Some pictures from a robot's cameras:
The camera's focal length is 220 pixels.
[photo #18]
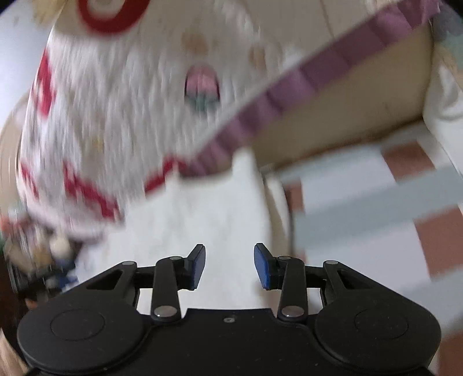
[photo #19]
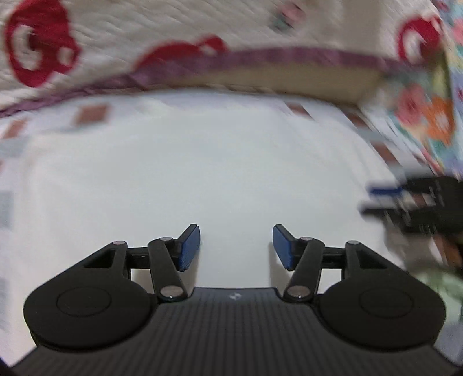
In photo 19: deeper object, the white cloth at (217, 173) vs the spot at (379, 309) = white cloth at (217, 173)
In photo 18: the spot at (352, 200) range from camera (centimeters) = 23.4
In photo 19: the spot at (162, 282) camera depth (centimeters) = 6.5
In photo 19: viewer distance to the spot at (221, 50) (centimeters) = 37.3
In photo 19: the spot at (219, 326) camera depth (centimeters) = 4.7
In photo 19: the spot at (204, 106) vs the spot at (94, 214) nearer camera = spot at (94, 214)
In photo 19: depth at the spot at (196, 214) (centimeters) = 20.8
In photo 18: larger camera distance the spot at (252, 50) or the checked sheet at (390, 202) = spot at (252, 50)
